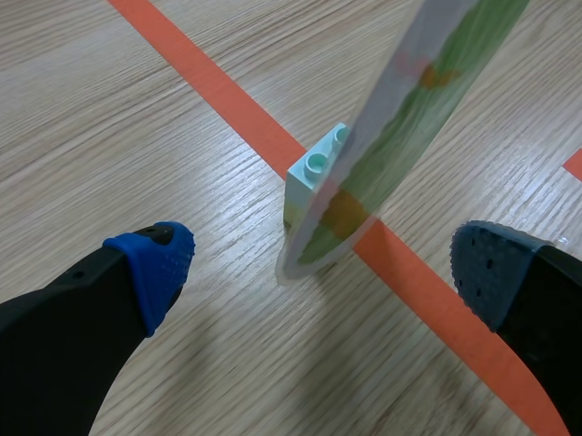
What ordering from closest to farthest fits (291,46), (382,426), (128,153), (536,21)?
(382,426) < (128,153) < (291,46) < (536,21)

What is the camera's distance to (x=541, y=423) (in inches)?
5.12

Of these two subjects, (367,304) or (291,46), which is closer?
(367,304)

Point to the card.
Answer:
[403, 142]

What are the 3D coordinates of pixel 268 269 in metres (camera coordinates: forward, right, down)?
(0.153, -0.009, 0.021)

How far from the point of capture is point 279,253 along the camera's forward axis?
0.155 metres

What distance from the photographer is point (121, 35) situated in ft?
0.698

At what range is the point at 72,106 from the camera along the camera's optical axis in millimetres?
187

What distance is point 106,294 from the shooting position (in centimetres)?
8.0

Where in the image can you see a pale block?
(319,174)

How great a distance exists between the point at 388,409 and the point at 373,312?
0.116 feet

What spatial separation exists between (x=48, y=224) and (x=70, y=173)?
0.087ft

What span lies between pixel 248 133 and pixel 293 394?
0.396 feet

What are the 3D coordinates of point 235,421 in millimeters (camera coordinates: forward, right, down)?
(127, -19, 71)

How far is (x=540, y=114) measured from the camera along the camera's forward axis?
0.657 feet

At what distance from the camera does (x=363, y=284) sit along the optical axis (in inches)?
5.96

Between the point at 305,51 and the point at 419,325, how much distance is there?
6.37 inches

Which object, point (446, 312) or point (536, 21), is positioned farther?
point (536, 21)

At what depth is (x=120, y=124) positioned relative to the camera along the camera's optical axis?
0.602 ft
